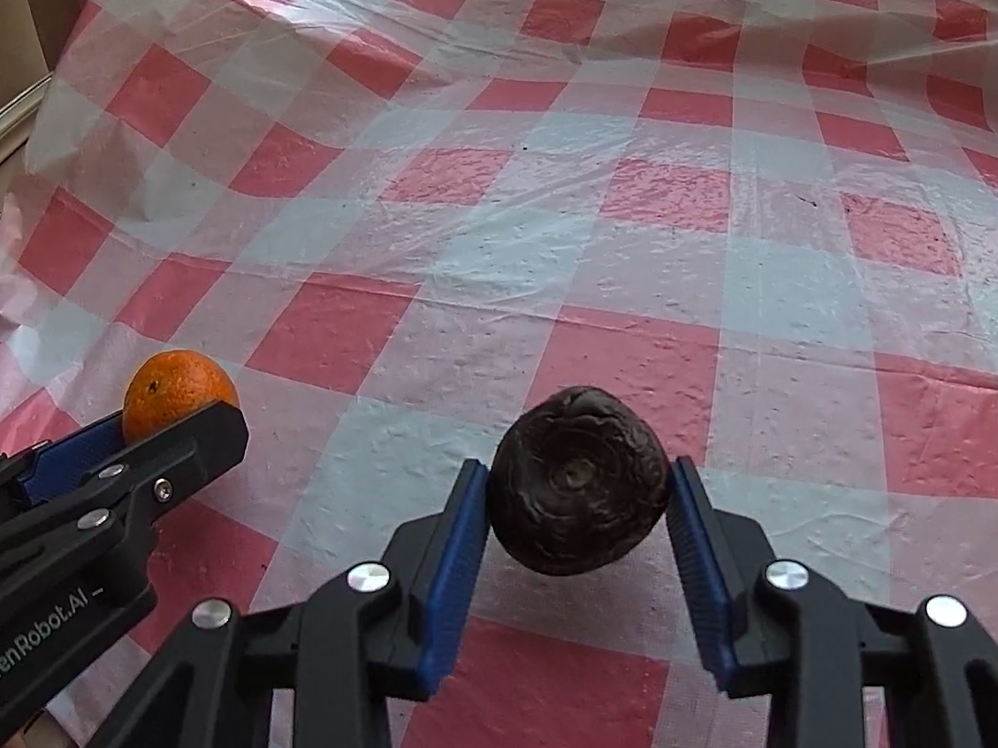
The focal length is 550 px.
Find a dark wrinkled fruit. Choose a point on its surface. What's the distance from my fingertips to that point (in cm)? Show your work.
Where the fingertips would meet: at (584, 491), depth ≈ 12.9 cm
Dark wrinkled fruit: at (580, 475), depth ≈ 11.2 cm
Forward = object depth − fingertip depth = 11.2 − 12.9 = -1.7 cm
Right of the fingertips ≈ -0.1 cm
Down from the fingertips ≈ -0.8 cm
Distance = √(forward² + right² + down²) = √((-1.7)² + (-0.1)² + (-0.8)²) = 1.9 cm
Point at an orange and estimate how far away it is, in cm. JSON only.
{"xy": [172, 383], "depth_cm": 12.1}
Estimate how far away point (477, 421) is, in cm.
16.4
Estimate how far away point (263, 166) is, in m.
0.284
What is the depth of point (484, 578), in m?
0.131
